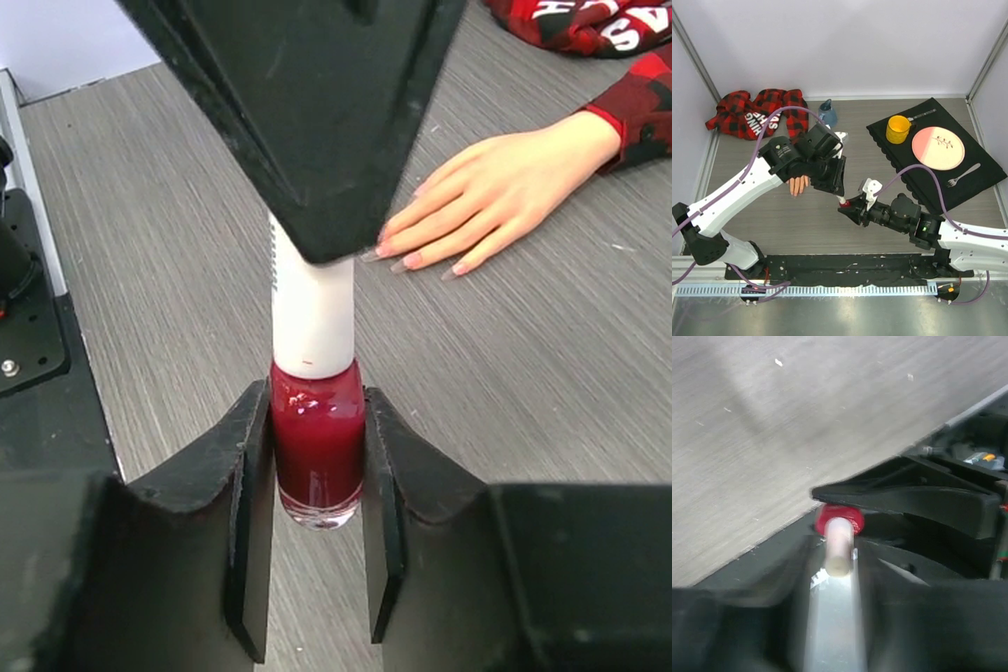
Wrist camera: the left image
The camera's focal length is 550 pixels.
[INFO] the nails at column 410, row 262 depth estimate: 0.39m
[INFO] the white cap at column 312, row 315 depth from viewpoint: 0.10m
[INFO] camera-to-surface at column 145, row 216 distance: 0.44m
[INFO] d(the white cap at column 312, row 315, the surface at column 189, row 398): 0.27m
[INFO] farther of the surface at column 189, row 398 and the surface at column 270, row 412: the surface at column 189, row 398
